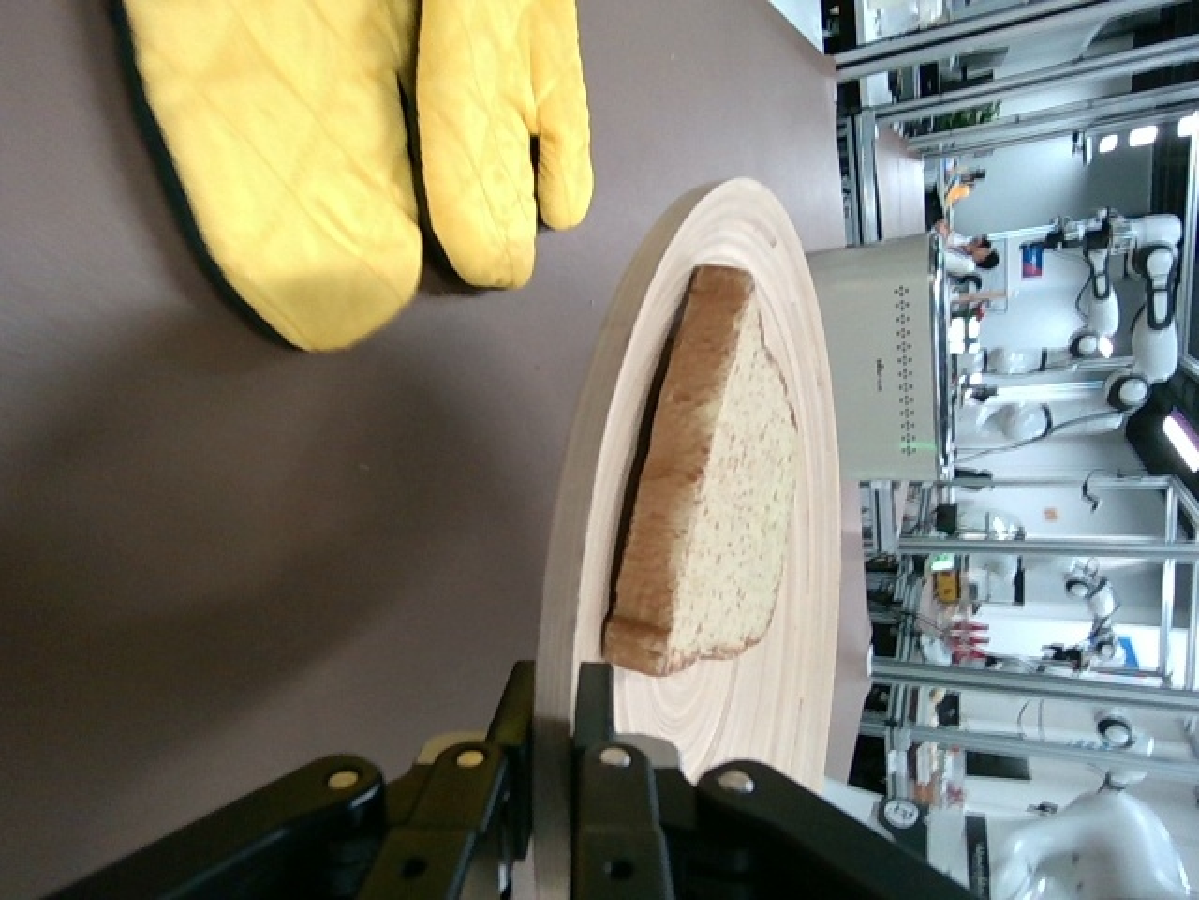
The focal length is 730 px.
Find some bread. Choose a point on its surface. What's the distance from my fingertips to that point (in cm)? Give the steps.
Where the fingertips would meet: at (559, 733), depth ≈ 16.4 cm
Bread: at (714, 505), depth ≈ 20.6 cm
Ahead = object depth − fingertip depth = 20.6 − 16.4 = 4.2 cm
Right of the fingertips ≈ 4.1 cm
Down from the fingertips ≈ -4.9 cm
Distance = √(ahead² + right² + down²) = √(4.2² + 4.1² + (-4.9)²) = 7.6 cm
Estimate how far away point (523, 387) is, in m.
0.36
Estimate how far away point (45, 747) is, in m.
0.17
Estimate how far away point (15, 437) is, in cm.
16.8
